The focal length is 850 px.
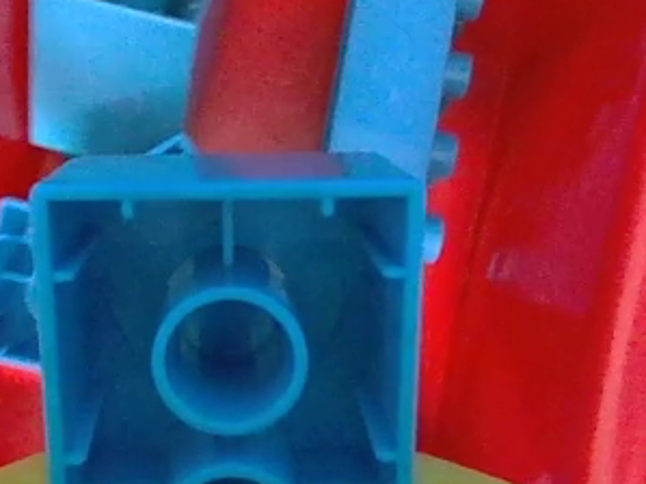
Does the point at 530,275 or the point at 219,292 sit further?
the point at 530,275

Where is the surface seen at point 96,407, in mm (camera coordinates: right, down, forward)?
(-21, 15, 76)

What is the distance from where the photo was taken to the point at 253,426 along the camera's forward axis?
7.3 centimetres

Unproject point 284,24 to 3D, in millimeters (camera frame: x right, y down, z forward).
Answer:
(-9, -49, 188)

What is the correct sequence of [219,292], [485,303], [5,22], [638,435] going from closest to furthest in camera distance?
[219,292], [638,435], [5,22], [485,303]

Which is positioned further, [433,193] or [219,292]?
[433,193]

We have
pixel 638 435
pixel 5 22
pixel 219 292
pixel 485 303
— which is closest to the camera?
pixel 219 292

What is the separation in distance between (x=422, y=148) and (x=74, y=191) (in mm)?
102

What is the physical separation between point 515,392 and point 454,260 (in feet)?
0.15

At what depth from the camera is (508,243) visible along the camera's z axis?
0.17 metres

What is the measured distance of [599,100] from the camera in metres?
0.14

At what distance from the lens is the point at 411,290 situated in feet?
0.23

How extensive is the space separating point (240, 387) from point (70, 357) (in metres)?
0.02

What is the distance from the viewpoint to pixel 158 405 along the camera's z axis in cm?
7.9

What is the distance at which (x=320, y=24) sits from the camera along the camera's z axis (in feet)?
0.62

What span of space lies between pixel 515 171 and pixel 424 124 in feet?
0.08

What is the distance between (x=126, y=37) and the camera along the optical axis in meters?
0.15

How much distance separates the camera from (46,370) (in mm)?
68

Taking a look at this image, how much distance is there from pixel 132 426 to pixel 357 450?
0.070 feet

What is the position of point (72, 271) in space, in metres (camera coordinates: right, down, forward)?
(-0.021, 0.002, 0.068)

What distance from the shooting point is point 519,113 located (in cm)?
17.8

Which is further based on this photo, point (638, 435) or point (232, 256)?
point (638, 435)

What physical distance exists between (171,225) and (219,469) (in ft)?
0.07
